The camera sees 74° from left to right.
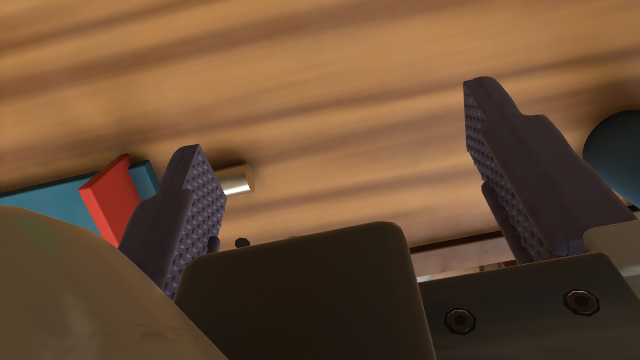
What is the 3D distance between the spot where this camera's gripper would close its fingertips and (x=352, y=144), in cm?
21.5

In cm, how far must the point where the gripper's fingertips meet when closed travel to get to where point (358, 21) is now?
20.5

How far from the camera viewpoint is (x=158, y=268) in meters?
0.11

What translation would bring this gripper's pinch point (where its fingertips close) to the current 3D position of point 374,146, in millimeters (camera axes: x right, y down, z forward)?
(43, -16, 213)

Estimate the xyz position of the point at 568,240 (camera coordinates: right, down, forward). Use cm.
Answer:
(4.9, 1.2, 8.4)

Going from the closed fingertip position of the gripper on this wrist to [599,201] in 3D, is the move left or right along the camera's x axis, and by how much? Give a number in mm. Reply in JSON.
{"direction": "right", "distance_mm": 53}

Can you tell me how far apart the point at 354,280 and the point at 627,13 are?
15.20 inches

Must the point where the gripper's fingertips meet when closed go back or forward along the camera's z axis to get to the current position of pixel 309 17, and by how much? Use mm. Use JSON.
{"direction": "forward", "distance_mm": 170}

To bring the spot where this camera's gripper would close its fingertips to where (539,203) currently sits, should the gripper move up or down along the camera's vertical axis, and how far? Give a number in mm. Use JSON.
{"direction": "down", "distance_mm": 18}

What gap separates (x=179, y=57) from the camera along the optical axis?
34.1cm

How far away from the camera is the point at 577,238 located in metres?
0.08

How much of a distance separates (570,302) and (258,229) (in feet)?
1.17

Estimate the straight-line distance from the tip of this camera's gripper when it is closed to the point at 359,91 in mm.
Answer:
204

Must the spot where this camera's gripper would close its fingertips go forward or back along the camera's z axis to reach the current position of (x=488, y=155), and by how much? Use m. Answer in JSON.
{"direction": "back", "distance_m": 0.028}

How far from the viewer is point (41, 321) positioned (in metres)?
0.03

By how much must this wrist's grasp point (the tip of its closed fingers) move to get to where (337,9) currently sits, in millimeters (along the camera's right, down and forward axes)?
(8, -118, 168)

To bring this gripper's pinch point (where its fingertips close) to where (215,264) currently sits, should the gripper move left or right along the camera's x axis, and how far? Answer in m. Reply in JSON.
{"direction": "left", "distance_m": 0.019}

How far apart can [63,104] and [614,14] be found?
0.45 metres

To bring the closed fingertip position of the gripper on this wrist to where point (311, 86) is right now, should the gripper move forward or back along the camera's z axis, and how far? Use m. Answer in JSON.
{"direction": "forward", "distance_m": 0.192}

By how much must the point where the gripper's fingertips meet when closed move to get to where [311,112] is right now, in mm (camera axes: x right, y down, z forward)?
(-12, -44, 201)
